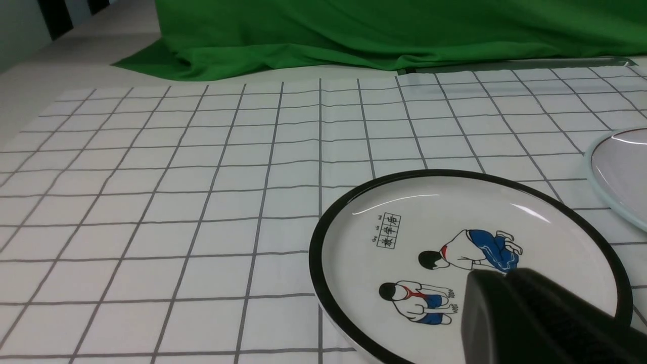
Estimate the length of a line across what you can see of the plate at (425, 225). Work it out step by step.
Actual span ≈ 18.6 cm
Opposite edges: (316, 293), (595, 230)
Span in the image = √((595 - 316)² + (293 - 230)²) = 286 px
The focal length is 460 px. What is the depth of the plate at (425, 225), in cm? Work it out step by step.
Distance from the camera = focal length · actual span / span in the image = 460 · 18.6 / 286 = 29.9 cm
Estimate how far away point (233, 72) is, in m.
0.585
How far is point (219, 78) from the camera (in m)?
0.582
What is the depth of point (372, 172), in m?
0.402
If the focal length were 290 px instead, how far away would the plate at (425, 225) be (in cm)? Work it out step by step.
Distance from the camera = focal length · actual span / span in the image = 290 · 18.6 / 286 = 18.9 cm
